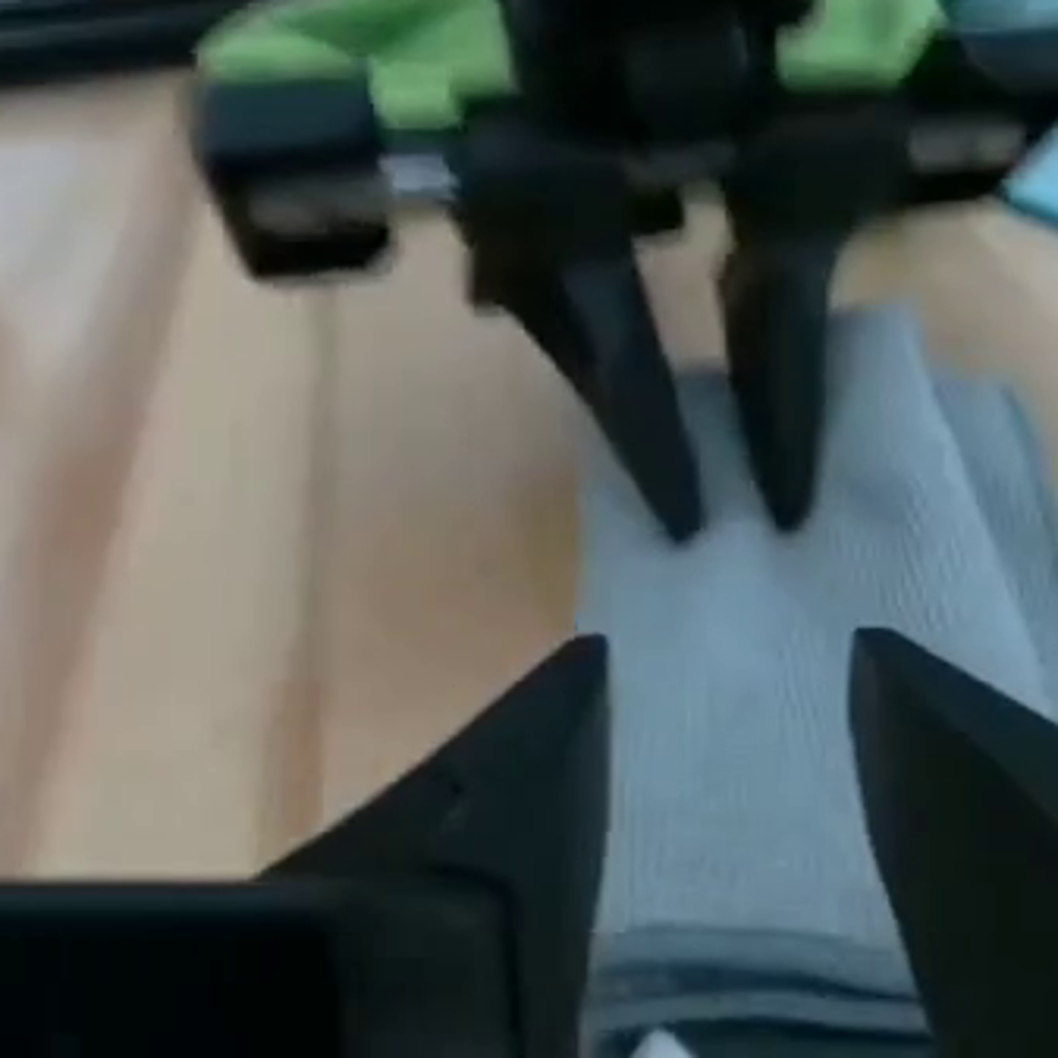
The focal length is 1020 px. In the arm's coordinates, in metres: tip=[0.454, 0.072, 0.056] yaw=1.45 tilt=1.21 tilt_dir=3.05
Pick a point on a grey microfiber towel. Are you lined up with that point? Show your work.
Grey microfiber towel: pixel (745, 930)
Spot straight below the gripper: (738, 890)
Gap right in the image: about 0.001 m
Gap up in the image: about -0.006 m
Image right, in the arm's axes = (cos(yaw), sin(yaw)) = (cos(1.45), sin(1.45)) = (0.121, 0.993)
Image up, in the arm's axes = (-sin(yaw), cos(yaw)) = (-0.993, 0.121)
Move = gap right * image right + gap up * image up = 0.001 * (0.121, 0.993) + (-0.006) * (-0.993, 0.121) = (0.006, 0.000) m
Target = tip + move = (0.454, 0.072) + (0.006, 0.000) = (0.460, 0.072) m
Length of the move = sqrt(0.006^2 + 0.000^2) = 0.006 m
Lined up (within 0.02 m)? 0.006 < 0.02, so yes
